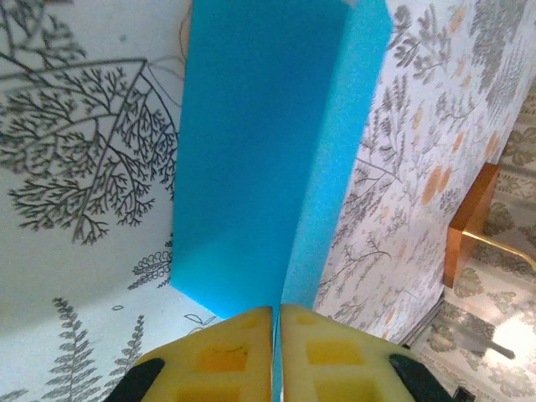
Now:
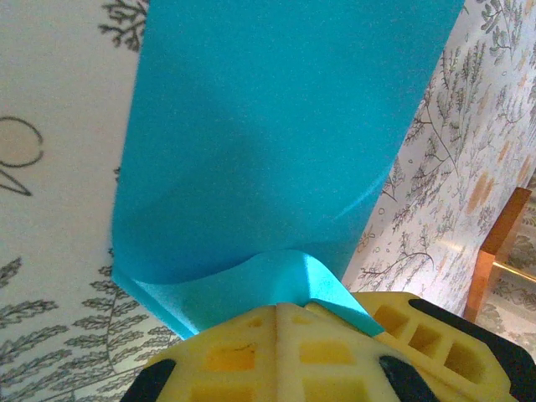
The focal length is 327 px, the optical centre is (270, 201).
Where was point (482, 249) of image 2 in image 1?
[451, 225]
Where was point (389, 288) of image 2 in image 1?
[340, 290]
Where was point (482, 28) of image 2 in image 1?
[399, 65]
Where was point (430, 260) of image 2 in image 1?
[384, 254]
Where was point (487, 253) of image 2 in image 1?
[455, 229]
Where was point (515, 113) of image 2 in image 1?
[464, 108]
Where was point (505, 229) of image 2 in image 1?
[472, 205]
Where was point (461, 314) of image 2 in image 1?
[439, 282]
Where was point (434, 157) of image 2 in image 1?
[366, 180]
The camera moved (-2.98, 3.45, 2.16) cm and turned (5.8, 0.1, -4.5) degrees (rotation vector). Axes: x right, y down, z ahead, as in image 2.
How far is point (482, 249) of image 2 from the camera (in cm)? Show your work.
Match in image 1: (451, 225)
Lens distortion: small
Corrected for the turn = (451, 225) rotated by (-5.8, -0.1, 4.5) degrees = (449, 273)
Shift in x = 449 − 482 = -33 px
Pixels from centre = 449 − 270 = 179 px
Depth = (focal length × move right − pixels from centre × move ahead) ÷ shift = (327 × (-2.98) − 179 × 2.16) ÷ (-33) = (-974.46 − 386.64) ÷ (-33) = -1361.1 ÷ (-33) = 41.2 cm
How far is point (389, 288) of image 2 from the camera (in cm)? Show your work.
Match in image 1: (340, 290)
Lens distortion: small
Corrected for the turn = (340, 290) rotated by (-5.8, -0.1, 4.5) degrees = (333, 332)
Shift in x = 333 − 389 = -56 px
Pixels from centre = 333 − 270 = 63 px
Depth = (focal length × move right − pixels from centre × move ahead) ÷ shift = (327 × (-2.98) − 63 × 2.16) ÷ (-56) = (-974.46 − 136.08) ÷ (-56) = -1110.54 ÷ (-56) = 19.8 cm
